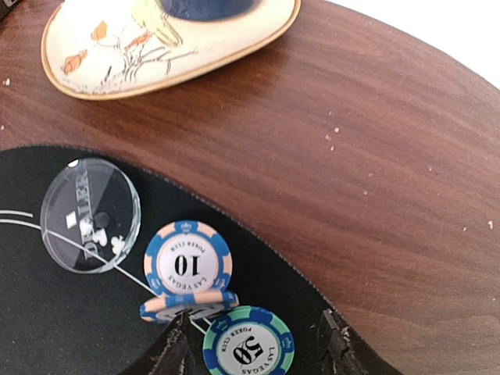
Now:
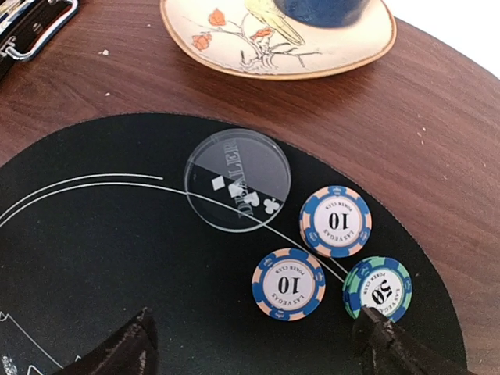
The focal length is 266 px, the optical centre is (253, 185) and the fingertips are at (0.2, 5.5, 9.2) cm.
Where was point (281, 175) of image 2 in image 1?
[126, 210]
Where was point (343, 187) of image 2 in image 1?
[194, 221]
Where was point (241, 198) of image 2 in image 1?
[88, 237]
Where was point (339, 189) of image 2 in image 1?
[189, 225]
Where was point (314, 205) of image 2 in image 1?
[157, 246]
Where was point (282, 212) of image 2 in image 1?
[133, 251]
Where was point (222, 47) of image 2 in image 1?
[91, 65]
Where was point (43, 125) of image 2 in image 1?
out of view
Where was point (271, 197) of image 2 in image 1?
[118, 234]
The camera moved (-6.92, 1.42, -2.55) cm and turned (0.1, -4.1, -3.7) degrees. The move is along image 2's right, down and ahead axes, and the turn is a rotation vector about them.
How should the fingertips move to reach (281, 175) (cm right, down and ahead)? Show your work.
In image 1: (126, 210)
Lens distortion: significant, but it mostly cancels in the depth
Corrected for the turn = (126, 210) rotated by (-0.1, 4.1, 3.7) degrees = (147, 202)
Parallax in x = 147 - 281 = -134 px
Pixels from centre = 147 - 253 = -106 px
Depth = (focal length * move right - pixels from centre * move ahead) / parallax = (266 * (-6.92) - (-106) * (-2.55)) / (-134) = (-1840.72 - 270.3) / (-134) = -2111.02 / (-134) = 15.8 cm
Right of the camera = (x - centre x) * depth / focal length = (281 - 253) * 15.8 / 266 = 1.7 cm
Down from the camera = (y - centre y) * depth / focal length = (175 - 185) * 15.8 / 266 = -0.6 cm
Offset = (right, down, depth) - fingertips = (1.7, -0.6, 15.8) - (0.2, 5.5, 9.2) = (1.5, -6.1, 6.6) cm
Is that point where the fingertips would close? no
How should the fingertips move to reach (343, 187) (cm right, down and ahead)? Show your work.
In image 1: (194, 221)
Lens distortion: small
Corrected for the turn = (194, 221) rotated by (-0.1, 4.1, 3.7) degrees = (211, 218)
Parallax in x = 211 - 343 = -132 px
Pixels from centre = 211 - 253 = -42 px
Depth = (focal length * move right - pixels from centre * move ahead) / parallax = (266 * (-6.92) - (-42) * (-2.55)) / (-132) = (-1840.72 - 107.1) / (-132) = -1947.82 / (-132) = 14.8 cm
Right of the camera ~ 5.2 cm
Down from the camera ~ 0.1 cm
Offset = (right, down, depth) - fingertips = (5.2, 0.1, 14.8) - (0.2, 5.5, 9.2) = (5.0, -5.4, 5.6) cm
Is that point where the fingertips would close? no
